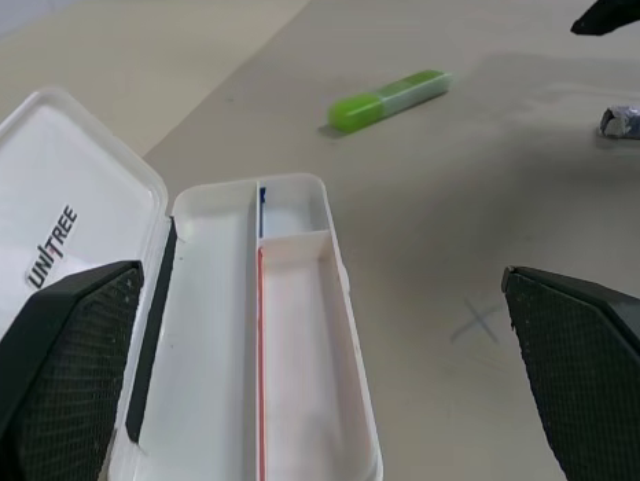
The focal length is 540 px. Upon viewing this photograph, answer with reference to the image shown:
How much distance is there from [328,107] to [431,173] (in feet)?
0.350

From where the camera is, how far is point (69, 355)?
0.220 ft

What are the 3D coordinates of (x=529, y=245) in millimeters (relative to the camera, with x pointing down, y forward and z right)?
(2, 260, 98)

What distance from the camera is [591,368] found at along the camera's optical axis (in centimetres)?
7.7

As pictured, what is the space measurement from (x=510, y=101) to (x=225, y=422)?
0.326 metres

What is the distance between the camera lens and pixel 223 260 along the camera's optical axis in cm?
26.3

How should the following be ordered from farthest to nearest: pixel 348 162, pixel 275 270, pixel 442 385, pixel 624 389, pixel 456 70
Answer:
1. pixel 456 70
2. pixel 348 162
3. pixel 275 270
4. pixel 442 385
5. pixel 624 389

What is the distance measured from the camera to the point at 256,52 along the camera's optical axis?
558mm

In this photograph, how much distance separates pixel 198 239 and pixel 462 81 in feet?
0.915

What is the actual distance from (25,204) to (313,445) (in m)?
0.133

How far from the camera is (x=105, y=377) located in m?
0.080

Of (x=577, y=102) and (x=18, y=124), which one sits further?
(x=577, y=102)

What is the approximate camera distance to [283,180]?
31.1cm

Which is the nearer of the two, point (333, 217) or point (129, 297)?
point (129, 297)

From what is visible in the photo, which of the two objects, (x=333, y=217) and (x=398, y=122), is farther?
(x=398, y=122)

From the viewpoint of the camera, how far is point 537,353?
0.306 ft

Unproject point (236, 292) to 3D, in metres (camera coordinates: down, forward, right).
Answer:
(0.024, 0.244, -0.038)

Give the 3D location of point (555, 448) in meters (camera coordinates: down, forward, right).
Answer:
(0.033, 0.087, 0.037)

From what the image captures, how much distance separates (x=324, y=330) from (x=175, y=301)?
7.0 centimetres

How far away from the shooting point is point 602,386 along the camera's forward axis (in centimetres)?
7.4

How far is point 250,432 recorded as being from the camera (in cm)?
18.6

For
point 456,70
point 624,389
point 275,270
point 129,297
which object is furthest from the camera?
point 456,70

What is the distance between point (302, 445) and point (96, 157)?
158mm
